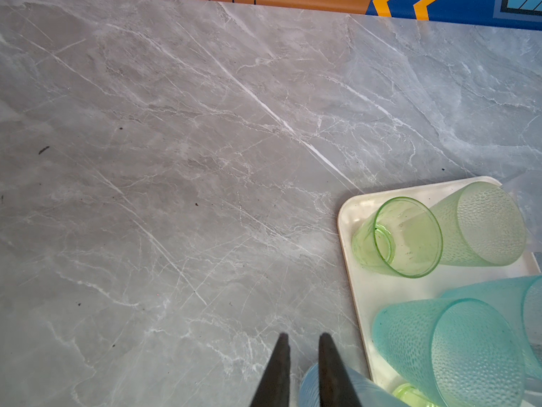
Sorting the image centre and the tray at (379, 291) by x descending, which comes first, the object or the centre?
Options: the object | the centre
the object
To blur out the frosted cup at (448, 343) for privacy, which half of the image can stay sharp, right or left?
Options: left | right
left
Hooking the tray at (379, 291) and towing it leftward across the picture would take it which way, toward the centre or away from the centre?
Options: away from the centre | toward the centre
toward the centre
